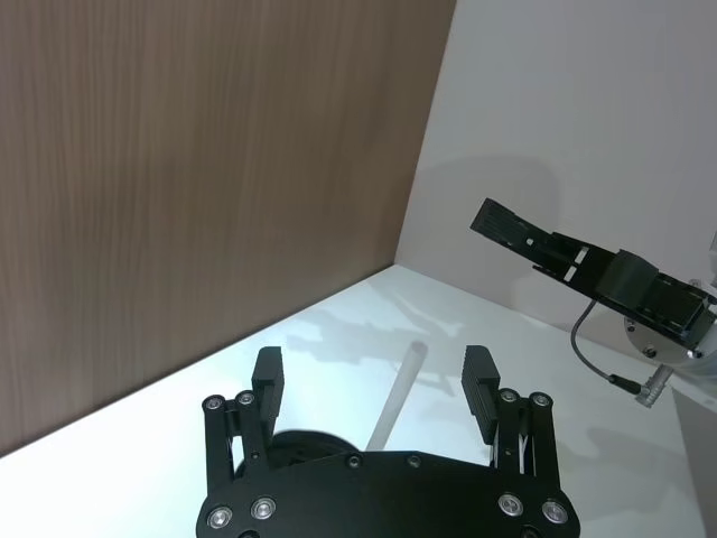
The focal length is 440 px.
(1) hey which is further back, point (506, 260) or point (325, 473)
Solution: Point (506, 260)
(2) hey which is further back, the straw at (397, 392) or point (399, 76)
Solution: Point (399, 76)
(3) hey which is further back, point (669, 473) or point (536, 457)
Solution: Point (669, 473)
